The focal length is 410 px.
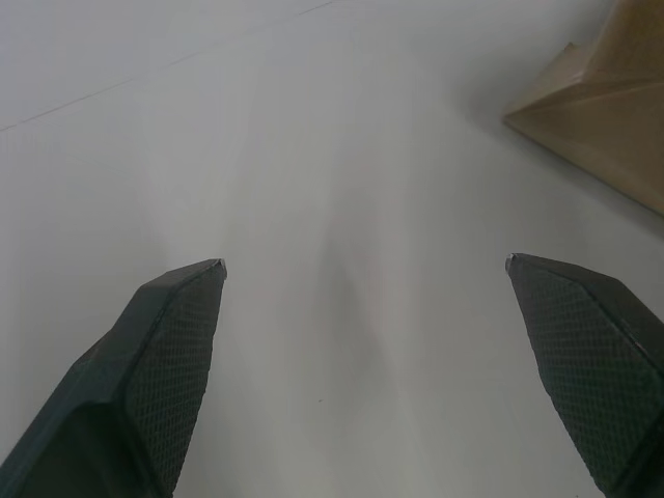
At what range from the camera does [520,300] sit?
3.80 inches

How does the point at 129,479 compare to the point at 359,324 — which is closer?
the point at 129,479

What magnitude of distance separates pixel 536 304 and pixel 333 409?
7.9 cm

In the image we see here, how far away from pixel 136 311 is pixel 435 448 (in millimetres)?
103

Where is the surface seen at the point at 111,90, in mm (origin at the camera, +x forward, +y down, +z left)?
(223, -87, 121)

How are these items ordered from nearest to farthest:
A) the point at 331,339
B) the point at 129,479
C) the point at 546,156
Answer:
the point at 129,479 < the point at 331,339 < the point at 546,156

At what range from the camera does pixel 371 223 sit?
17.8 cm

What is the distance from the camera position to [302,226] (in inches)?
6.95

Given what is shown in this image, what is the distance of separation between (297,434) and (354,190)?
0.343 feet

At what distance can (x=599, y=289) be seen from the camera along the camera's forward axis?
0.072m

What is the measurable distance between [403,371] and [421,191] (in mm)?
82

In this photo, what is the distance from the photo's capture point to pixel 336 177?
0.190 meters

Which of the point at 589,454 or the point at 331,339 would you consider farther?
the point at 331,339

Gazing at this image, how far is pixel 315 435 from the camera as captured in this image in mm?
133

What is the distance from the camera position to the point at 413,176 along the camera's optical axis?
190 mm

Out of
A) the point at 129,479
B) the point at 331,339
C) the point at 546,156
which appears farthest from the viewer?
the point at 546,156

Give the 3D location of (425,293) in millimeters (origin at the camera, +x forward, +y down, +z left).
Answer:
(160, 17, -37)

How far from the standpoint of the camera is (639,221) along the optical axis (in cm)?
17.5

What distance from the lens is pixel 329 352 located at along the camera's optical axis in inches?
5.87

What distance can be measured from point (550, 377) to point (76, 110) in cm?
24.5

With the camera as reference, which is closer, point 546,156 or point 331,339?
point 331,339

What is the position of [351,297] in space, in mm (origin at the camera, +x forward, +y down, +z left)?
(160, 19, -8)

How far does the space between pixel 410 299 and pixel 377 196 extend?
0.167ft
